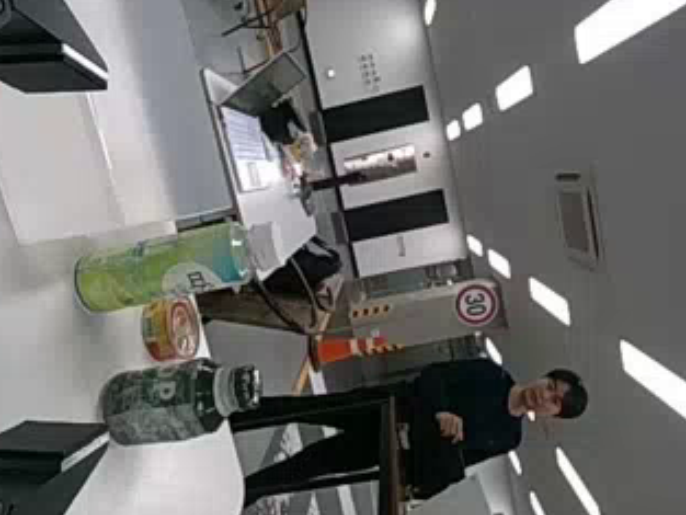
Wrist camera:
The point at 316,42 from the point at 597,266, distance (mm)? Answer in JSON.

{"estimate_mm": 5706}

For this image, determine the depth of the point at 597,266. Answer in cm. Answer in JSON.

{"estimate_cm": 401.1}

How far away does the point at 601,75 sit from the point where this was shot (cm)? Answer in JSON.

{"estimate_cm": 336.5}

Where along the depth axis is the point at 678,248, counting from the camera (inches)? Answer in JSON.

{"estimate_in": 113.9}

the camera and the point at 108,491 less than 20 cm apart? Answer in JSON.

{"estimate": false}

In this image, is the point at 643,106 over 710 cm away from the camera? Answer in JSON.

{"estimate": false}

